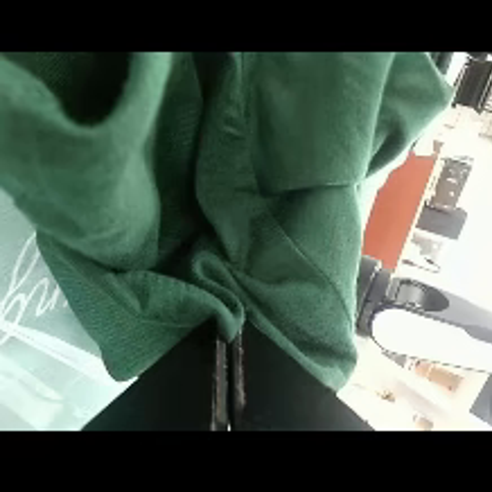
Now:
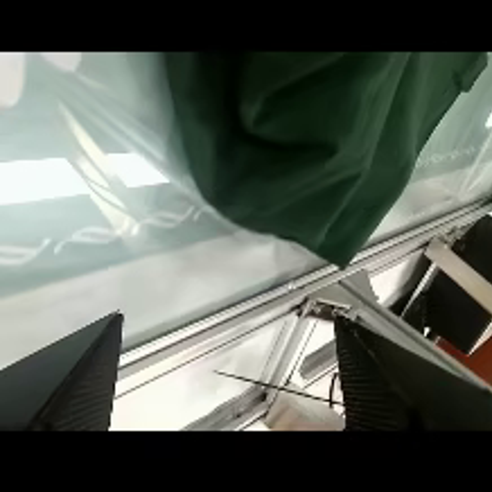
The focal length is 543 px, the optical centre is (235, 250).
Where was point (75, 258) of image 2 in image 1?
out of view
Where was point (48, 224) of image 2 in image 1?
out of view
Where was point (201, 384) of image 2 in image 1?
out of view
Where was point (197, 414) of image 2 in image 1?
out of view
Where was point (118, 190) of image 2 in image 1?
out of view
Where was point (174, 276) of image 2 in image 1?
out of view
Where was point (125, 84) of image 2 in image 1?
out of view
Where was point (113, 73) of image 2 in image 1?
out of view
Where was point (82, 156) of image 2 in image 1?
out of view
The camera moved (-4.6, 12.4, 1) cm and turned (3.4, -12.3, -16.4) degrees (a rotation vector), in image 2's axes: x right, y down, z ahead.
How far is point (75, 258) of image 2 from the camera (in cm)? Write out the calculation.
In image 1: out of view, so can't triangulate
Depth by eye ≈ 21.5 cm
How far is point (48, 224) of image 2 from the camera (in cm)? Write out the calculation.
In image 1: out of view, so can't triangulate
Depth by eye ≈ 19.5 cm
